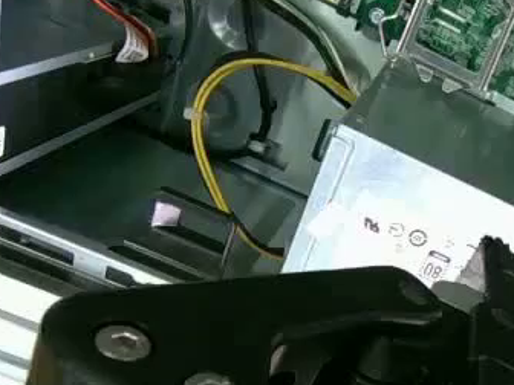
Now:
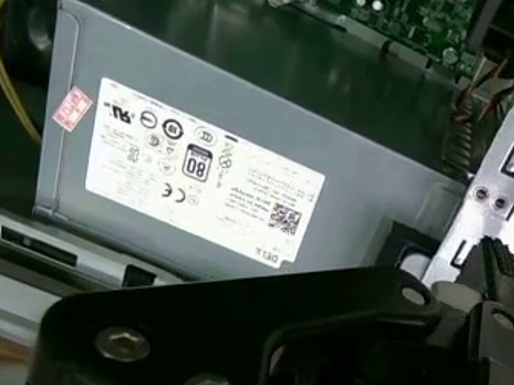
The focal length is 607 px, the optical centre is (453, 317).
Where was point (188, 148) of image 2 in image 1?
[429, 254]
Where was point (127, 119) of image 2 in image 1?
[376, 229]
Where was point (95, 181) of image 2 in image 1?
hidden
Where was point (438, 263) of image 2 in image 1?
out of view
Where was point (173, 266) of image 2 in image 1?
hidden
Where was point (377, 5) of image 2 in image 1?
out of view
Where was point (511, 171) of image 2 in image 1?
out of view
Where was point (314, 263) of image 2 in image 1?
out of view
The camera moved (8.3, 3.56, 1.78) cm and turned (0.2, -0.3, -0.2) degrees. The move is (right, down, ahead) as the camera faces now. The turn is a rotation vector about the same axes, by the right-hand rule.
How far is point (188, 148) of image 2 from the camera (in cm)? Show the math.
In image 1: (429, 254)
Lens distortion: small
With the camera's turn undone = (429, 254) rotated by (-0.2, 0.3, 0.2) degrees = (432, 256)
Disparity in x = 432 − 188 = 244 px
Pixels from centre = 432 − 453 = -21 px
Depth = (focal length × move right − pixels from centre × move ahead) / disparity = (607 × 8.3 − (-21) × 1.78) / 244 = (5038.1 − (-37.38)) / 244 = 5075.48 / 244 = 20.8 cm
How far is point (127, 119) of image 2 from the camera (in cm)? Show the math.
In image 1: (376, 229)
Lens distortion: small
With the camera's turn undone = (376, 229) rotated by (-0.2, 0.3, 0.2) degrees = (380, 231)
Disparity in x = 380 − 127 = 253 px
Pixels from centre = 380 − 453 = -73 px
Depth = (focal length × move right − pixels from centre × move ahead) / disparity = (607 × 8.3 − (-73) × 1.78) / 253 = (5038.1 − (-129.94)) / 253 = 5168.04 / 253 = 20.4 cm
